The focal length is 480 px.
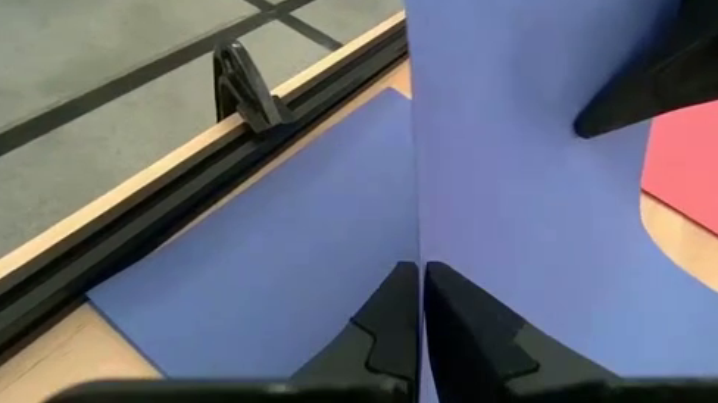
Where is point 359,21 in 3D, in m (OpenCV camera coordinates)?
(0.005, -0.758, 2.007)

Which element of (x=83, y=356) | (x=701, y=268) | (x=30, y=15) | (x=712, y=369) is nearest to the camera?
(x=83, y=356)

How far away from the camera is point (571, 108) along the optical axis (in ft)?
0.670

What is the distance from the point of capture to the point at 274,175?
0.279 metres

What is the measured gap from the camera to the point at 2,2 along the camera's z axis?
164.1 centimetres

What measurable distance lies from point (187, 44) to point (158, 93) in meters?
0.282

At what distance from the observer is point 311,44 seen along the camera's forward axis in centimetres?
182.2

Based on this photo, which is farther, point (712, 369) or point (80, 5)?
point (80, 5)

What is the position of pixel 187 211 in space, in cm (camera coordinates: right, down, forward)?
(-8.7, 0.5, 24.7)

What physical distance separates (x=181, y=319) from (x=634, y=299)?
24.4 centimetres

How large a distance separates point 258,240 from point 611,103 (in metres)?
0.181

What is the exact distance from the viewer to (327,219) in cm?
26.5

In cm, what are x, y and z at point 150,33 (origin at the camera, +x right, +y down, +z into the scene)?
(-71.8, -58.3, 167.9)

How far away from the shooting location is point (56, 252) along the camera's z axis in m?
0.207

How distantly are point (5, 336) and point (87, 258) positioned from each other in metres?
0.040

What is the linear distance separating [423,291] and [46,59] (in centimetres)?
176.4

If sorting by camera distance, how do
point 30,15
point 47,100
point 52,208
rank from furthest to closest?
point 30,15 > point 47,100 > point 52,208

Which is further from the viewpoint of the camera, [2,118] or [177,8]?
[177,8]

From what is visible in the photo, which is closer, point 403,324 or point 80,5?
point 403,324

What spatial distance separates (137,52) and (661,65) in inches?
66.93

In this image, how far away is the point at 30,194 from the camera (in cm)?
117.6

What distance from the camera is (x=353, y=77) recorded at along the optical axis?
331 millimetres

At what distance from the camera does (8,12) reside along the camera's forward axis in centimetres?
161.3
